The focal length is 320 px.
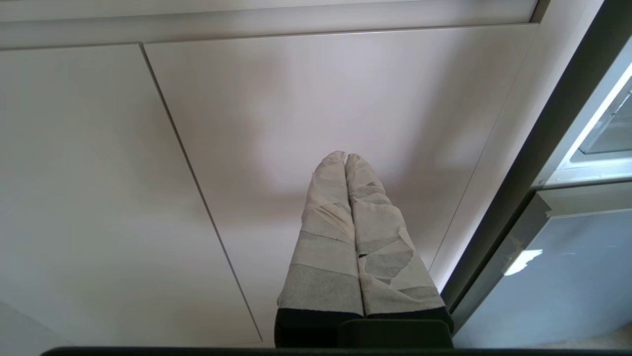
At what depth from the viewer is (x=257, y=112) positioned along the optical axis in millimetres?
402

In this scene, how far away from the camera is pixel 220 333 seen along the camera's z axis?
1.00 m

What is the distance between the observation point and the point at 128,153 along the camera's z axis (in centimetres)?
43.6

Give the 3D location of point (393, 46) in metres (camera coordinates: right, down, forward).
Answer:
(0.092, -0.153, 0.353)

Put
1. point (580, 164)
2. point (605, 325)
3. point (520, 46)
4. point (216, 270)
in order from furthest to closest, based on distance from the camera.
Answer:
point (605, 325) > point (216, 270) > point (580, 164) > point (520, 46)

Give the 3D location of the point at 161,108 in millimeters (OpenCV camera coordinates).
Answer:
(-183, -91, 387)

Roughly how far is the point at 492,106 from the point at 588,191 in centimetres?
25.2

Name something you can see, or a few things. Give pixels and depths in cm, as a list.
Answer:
- cabinet doors [306,99]: 39.3 cm

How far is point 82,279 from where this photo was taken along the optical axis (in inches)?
27.31

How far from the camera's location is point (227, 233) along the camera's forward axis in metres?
0.59

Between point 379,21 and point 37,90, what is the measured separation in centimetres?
39.2

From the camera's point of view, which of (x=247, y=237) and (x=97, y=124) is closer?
(x=97, y=124)

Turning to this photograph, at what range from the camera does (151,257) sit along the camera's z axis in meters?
0.64

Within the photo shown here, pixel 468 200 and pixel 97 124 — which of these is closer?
pixel 97 124

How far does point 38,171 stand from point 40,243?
21.4 cm

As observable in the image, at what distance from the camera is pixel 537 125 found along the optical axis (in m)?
0.48

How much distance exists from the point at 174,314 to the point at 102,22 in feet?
2.54

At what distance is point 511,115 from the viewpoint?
0.43m
